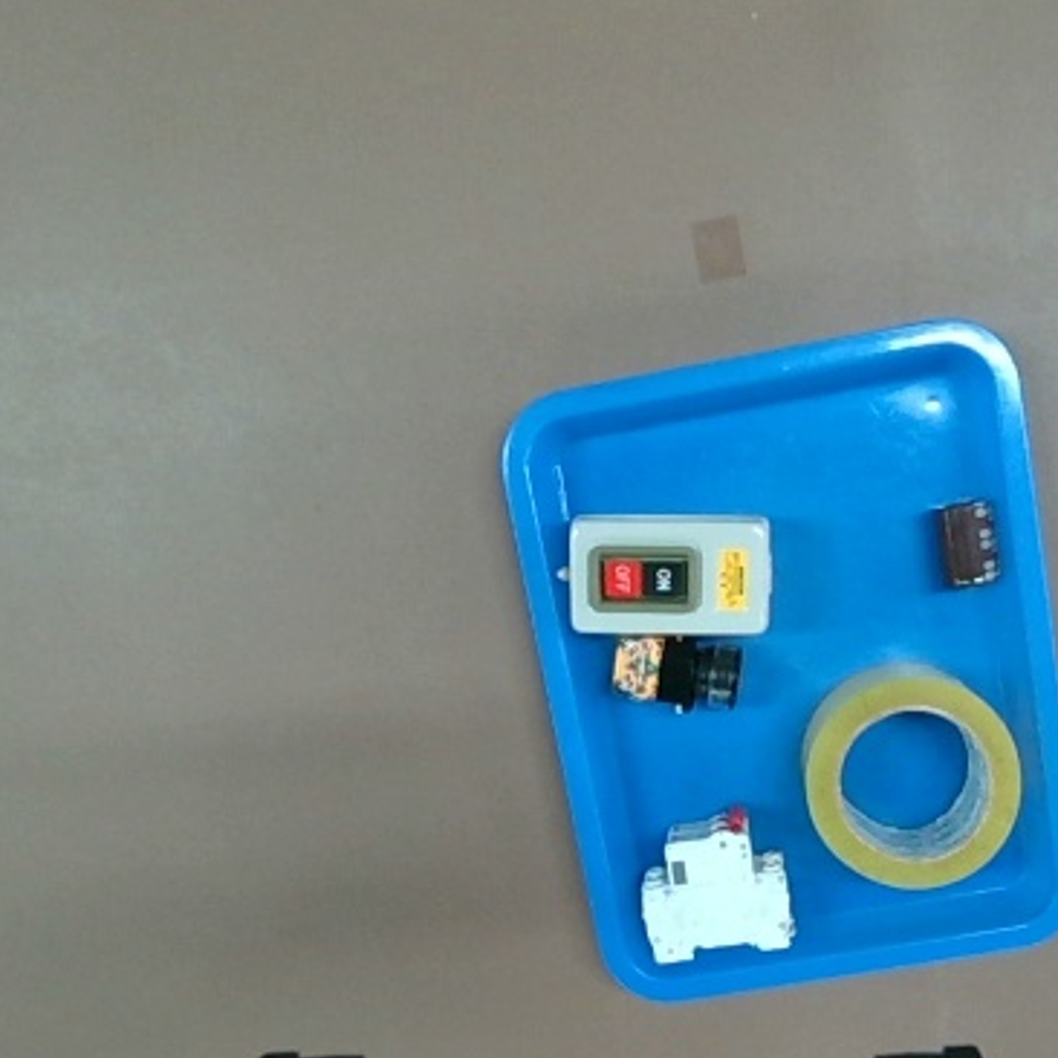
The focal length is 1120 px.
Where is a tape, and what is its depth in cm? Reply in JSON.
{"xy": [943, 851], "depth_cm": 59.3}
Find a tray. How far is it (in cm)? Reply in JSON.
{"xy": [845, 437], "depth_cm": 59.5}
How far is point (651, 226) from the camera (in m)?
0.580
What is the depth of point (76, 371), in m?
0.605
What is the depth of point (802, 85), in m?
0.565
